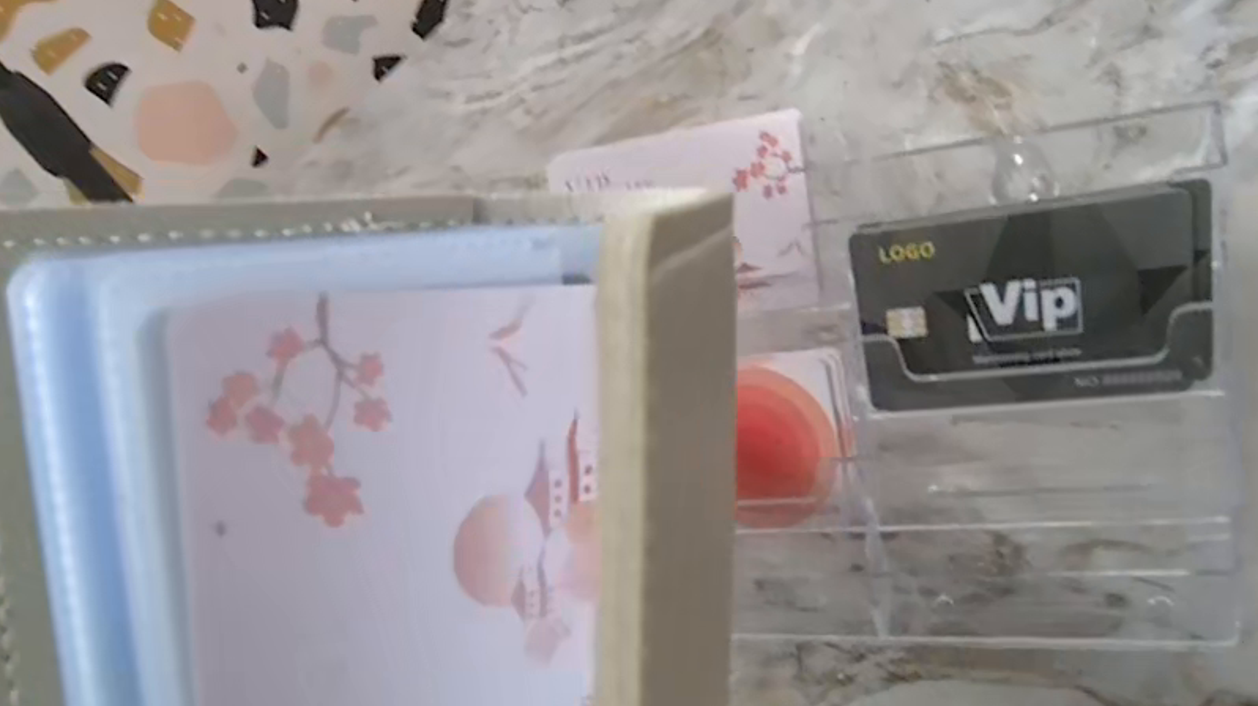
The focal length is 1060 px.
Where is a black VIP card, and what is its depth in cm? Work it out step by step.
Pixel: (1044, 303)
Edges: (1029, 205), (1046, 401)
Apparent span = sqrt((1046 - 1029)^2 + (401 - 205)^2) = 197 px
Real span ≈ 5.4 cm
Depth = focal length * real span / apparent span = 1060 * 5.4 / 197 = 29.1 cm
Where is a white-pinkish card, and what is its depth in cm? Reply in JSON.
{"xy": [382, 434], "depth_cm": 10.8}
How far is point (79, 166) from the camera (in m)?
0.51
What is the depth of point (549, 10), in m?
0.64
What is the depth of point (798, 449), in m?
0.33
